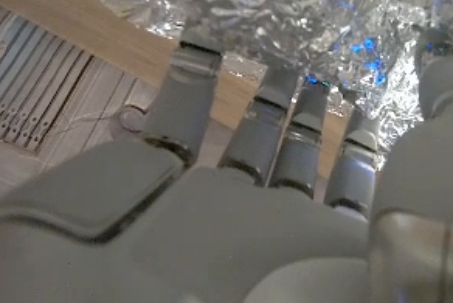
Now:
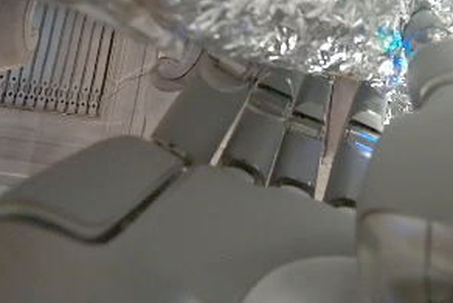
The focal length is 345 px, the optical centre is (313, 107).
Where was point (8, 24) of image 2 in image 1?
out of view
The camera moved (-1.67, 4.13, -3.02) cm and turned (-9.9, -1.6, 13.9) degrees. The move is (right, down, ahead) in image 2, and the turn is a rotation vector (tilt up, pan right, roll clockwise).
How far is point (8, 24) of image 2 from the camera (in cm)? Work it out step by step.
Same point in image 1: out of view, so can't triangulate
Estimated depth ≈ 43.9 cm
